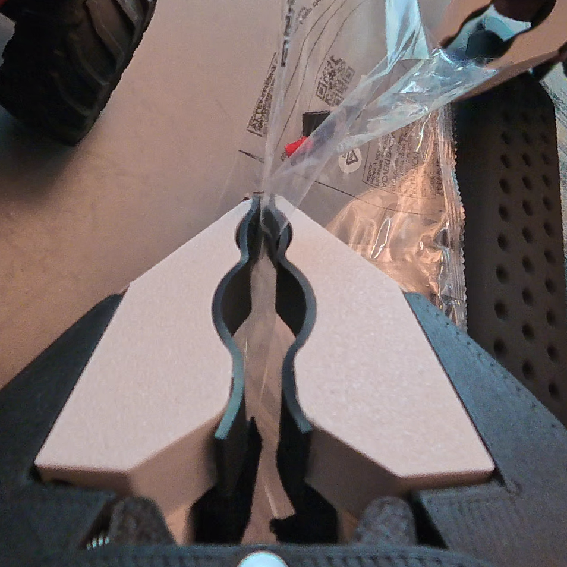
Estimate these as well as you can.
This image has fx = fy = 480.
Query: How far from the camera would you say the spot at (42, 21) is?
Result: 114 mm
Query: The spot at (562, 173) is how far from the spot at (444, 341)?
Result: 2011 mm
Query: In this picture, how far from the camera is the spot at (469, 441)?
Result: 70 mm
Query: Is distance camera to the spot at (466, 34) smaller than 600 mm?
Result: yes
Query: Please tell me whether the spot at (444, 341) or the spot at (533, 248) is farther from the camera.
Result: the spot at (533, 248)
